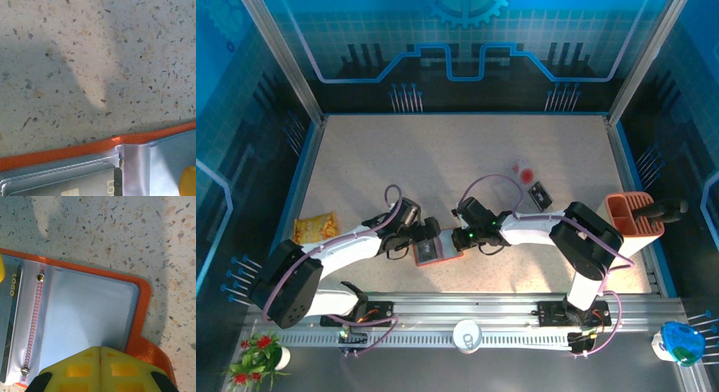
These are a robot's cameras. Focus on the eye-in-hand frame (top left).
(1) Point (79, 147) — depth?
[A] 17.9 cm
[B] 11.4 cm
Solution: [B]
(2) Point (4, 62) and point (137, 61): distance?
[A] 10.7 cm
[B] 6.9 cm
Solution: [B]
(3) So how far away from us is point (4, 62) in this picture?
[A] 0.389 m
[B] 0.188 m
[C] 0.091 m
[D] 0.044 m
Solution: [C]
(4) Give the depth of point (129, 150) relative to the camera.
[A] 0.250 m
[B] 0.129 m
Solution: [B]
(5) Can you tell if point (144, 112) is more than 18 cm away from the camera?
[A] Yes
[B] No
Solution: [B]
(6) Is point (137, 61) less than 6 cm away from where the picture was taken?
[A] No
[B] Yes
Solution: [A]
